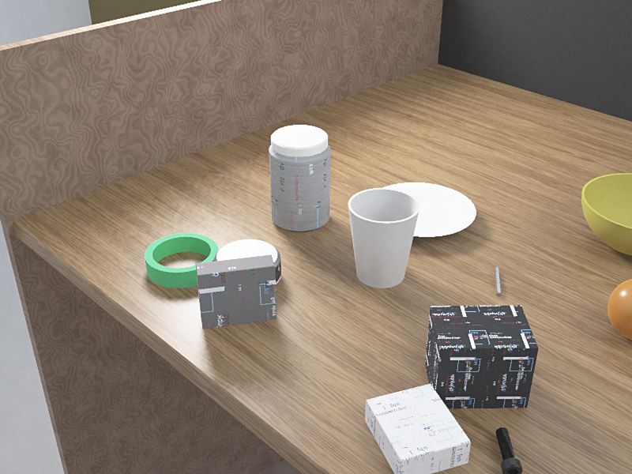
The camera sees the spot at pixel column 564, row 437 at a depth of 75.5 cm.
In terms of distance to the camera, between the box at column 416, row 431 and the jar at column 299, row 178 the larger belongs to the jar.
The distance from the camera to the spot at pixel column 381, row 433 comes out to 72.9 cm.
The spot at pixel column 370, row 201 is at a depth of 98.3 cm.
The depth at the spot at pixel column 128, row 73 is 116.3 cm.
